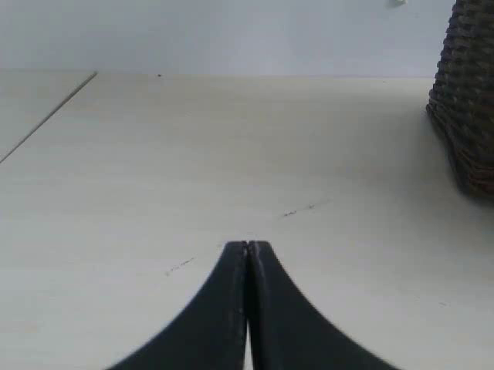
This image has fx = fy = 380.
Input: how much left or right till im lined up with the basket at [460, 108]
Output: 249 millimeters right
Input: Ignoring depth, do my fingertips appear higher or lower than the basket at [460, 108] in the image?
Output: lower
